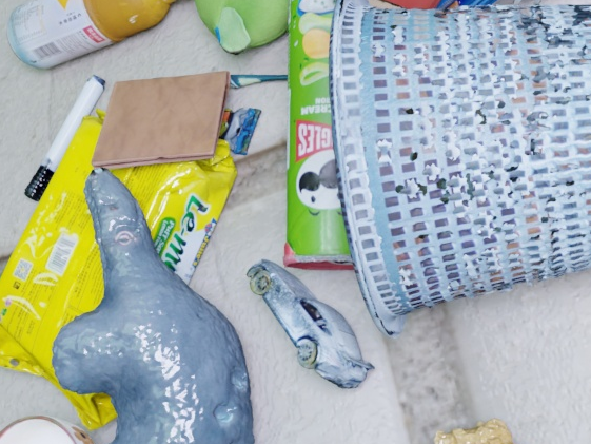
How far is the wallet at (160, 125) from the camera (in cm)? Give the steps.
Edges: (93, 165), (228, 73)
Actual size ≈ 13.5 cm
Apparent size = sqrt((228 - 93)^2 + (165 - 73)^2) = 163 px
Focal length ≈ 970 px
Depth = focal length * actual size / apparent size = 970 * 13.5 / 163 = 80.3 cm
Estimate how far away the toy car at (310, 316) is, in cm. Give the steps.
Edges: (266, 259), (351, 388)
Actual size ≈ 11.2 cm
Apparent size = sqrt((351 - 266)^2 + (388 - 259)^2) = 154 px
Depth = focal length * actual size / apparent size = 970 * 11.2 / 154 = 70.5 cm
